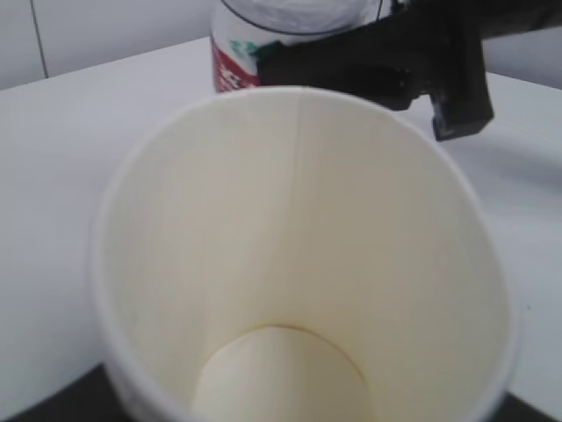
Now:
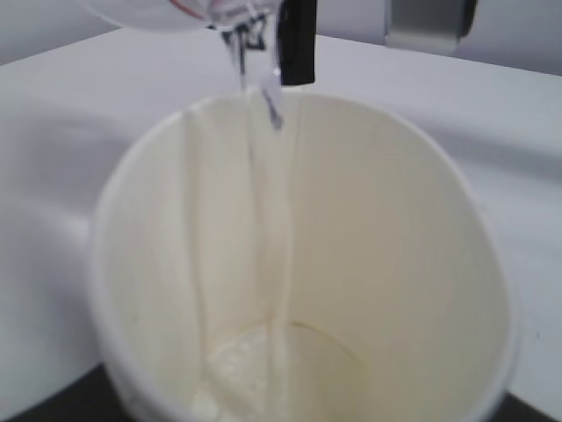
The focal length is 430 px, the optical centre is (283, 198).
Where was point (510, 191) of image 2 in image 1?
out of view
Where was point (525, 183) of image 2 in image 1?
out of view
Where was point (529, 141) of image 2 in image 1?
out of view
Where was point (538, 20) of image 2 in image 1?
out of view
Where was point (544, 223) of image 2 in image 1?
out of view
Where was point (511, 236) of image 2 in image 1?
out of view
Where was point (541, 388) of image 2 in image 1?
out of view
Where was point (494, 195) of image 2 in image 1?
out of view
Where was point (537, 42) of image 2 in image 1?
out of view
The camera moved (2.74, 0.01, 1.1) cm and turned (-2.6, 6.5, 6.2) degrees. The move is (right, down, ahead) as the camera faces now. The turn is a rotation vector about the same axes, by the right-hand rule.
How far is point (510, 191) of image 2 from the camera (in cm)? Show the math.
In image 1: out of view, so can't triangulate
Depth ≈ 39.2 cm
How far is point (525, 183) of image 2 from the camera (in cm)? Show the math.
In image 1: out of view, so can't triangulate
Depth ≈ 40.8 cm
